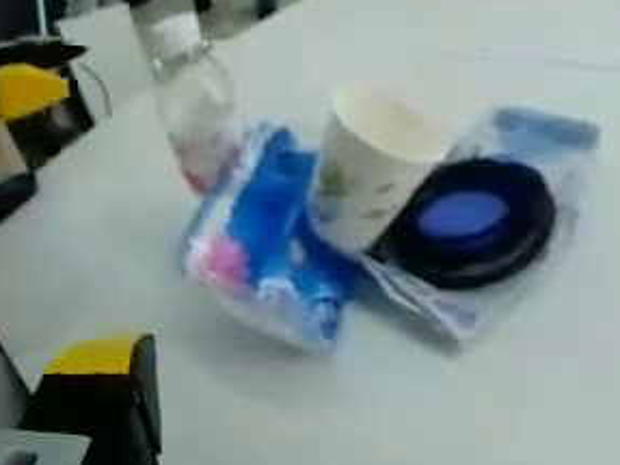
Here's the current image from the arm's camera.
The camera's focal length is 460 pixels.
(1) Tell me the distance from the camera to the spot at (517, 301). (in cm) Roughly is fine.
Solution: Estimated at 25 cm.
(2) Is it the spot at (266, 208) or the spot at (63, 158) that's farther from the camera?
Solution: It would be the spot at (63, 158).
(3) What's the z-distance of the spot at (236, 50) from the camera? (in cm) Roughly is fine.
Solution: Approximately 76 cm.
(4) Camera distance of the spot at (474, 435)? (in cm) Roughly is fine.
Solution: 20 cm from the camera.
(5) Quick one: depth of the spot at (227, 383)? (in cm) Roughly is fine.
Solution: Depth: 27 cm.
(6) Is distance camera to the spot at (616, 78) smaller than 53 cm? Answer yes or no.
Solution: Yes.
